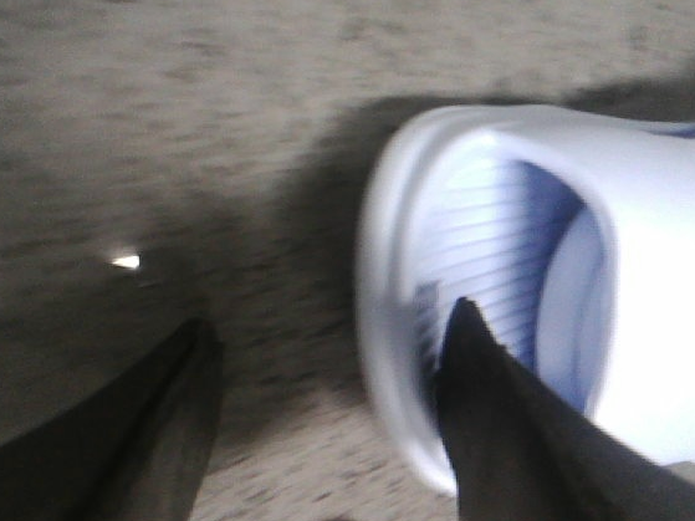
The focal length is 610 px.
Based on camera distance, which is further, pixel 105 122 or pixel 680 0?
pixel 680 0

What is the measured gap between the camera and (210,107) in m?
0.120

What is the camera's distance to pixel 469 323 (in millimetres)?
108

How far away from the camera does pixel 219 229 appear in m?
0.125

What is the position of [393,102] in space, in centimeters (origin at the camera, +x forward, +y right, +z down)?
(14.3, 1.1, -3.7)

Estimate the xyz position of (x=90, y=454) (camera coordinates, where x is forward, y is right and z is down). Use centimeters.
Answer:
(7.2, -3.0, 2.2)

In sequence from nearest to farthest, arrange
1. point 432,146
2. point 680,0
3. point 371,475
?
1. point 432,146
2. point 371,475
3. point 680,0

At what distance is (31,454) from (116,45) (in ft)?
0.237

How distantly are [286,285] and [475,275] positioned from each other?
0.043 metres

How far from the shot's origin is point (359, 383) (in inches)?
5.92

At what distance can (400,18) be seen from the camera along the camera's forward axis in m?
0.140

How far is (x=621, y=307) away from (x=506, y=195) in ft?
0.110

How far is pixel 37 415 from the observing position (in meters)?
0.113

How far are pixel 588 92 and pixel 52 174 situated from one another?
0.481 feet

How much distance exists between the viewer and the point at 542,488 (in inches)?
3.07

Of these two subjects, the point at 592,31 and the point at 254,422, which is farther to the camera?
the point at 592,31

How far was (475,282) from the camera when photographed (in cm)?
14.0

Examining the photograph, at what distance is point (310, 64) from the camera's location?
130mm

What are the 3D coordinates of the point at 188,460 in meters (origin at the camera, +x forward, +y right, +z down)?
(0.102, -0.026, 0.033)

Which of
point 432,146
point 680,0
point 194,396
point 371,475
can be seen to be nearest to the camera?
point 194,396

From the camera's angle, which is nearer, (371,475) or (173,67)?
(173,67)

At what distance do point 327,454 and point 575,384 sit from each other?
60mm
